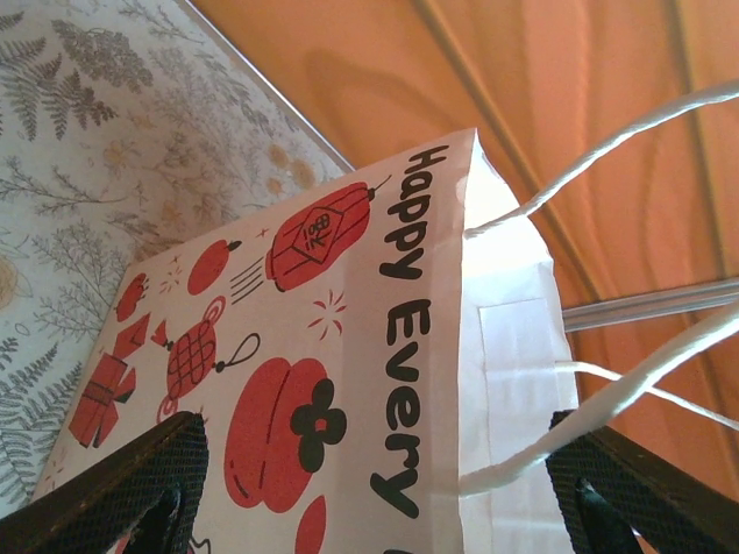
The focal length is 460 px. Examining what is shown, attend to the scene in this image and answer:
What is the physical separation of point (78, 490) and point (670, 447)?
2.936 feet

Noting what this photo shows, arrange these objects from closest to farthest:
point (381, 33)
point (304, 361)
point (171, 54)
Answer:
point (304, 361) < point (171, 54) < point (381, 33)

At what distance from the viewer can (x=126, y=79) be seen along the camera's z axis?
1.191 ft

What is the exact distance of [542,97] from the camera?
1.755ft

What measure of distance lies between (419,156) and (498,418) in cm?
14.3

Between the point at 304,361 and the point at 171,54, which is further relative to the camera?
the point at 171,54

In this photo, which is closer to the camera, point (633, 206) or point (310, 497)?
point (310, 497)

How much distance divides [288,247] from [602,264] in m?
0.741

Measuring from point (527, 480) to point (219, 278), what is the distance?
0.180m

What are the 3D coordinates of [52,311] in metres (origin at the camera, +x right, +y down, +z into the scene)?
(-0.198, 0.022, 0.282)

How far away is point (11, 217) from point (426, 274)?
0.895 ft

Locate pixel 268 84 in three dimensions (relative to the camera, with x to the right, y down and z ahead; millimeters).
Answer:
(-118, -225, 528)

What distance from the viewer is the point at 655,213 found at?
672 millimetres

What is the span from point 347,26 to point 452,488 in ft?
1.609

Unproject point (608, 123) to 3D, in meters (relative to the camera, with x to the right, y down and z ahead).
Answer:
(0.295, -0.189, 0.556)

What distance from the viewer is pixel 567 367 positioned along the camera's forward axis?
0.232 metres

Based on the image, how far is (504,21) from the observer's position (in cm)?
46.5

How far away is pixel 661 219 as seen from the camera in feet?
2.231

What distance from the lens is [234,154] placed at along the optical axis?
442mm

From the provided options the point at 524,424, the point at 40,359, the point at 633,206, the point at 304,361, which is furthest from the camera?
the point at 633,206

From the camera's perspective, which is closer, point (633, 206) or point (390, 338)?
point (390, 338)

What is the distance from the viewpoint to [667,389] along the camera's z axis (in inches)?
30.64

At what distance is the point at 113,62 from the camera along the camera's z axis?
35.7 centimetres
